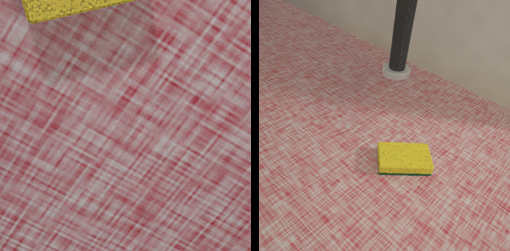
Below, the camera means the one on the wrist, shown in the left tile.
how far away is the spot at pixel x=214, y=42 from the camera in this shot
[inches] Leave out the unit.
14.5
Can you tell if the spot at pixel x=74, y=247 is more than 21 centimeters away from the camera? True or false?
True
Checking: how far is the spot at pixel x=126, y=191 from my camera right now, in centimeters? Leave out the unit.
41.5
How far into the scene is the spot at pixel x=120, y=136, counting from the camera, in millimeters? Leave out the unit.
395
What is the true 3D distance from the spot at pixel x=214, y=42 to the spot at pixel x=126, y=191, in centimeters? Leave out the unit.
11.8
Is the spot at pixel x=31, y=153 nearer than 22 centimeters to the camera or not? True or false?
False
